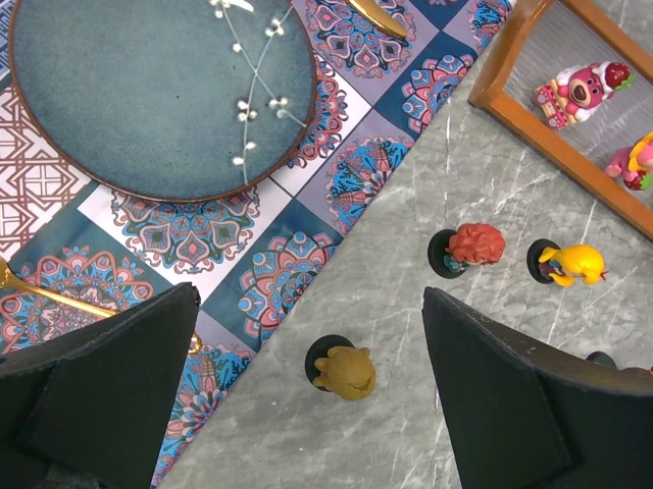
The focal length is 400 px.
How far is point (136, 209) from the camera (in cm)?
30.1
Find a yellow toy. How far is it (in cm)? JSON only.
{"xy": [552, 264], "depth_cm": 38.5}
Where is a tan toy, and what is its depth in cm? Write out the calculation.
Pixel: (339, 367)
Opposite edges: (331, 392), (351, 345)
Apparent size = √((351 - 331)² + (392 - 345)²) = 51 px
Actual size ≈ 3.9 cm
Depth = focal length · actual size / apparent size = 400 · 3.9 / 51 = 30.6 cm
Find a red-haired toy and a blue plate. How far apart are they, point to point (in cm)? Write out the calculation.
Red-haired toy: at (476, 243), depth ≈ 32.8 cm
Blue plate: at (141, 89), depth ≈ 30.0 cm
Difference in the image plane ≈ 28.9 cm
Depth difference = 32.8 - 30.0 = 2.8 cm
Straight-line distance = √(difference in the image plane² + depth difference²) = √(28.9² + 2.8²) = 29.0 cm
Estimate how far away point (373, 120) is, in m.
0.36
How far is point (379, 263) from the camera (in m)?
0.36
